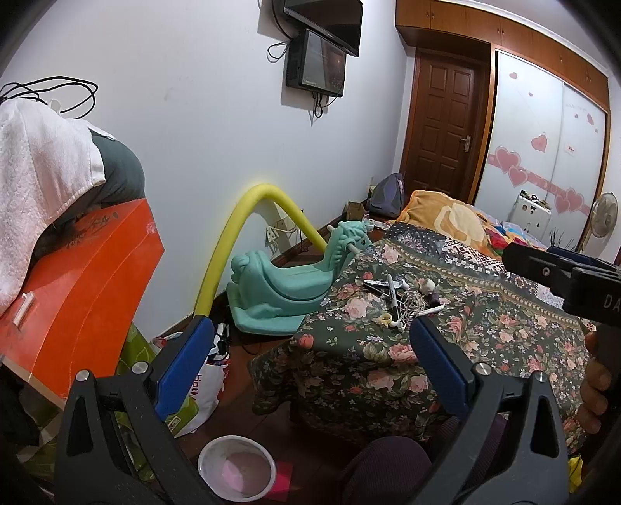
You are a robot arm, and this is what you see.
Q1. Taking depth into account, what's the distance between point (139, 316) and point (398, 429)?
A1. 2.8 feet

Q2. Is point (326, 222) nearer to the point the photo was taken from than point (139, 316)? Reply YES or NO.
A2. NO

Q3. Point (510, 218) and point (495, 243): which is further from the camera?
A3. point (510, 218)

Q4. For my depth test, please say which of point (496, 203) and point (438, 103) is the farther object.
A4. point (438, 103)

Q5. How far off is point (398, 429) from whoever took this picture?
A5. 1.1 feet

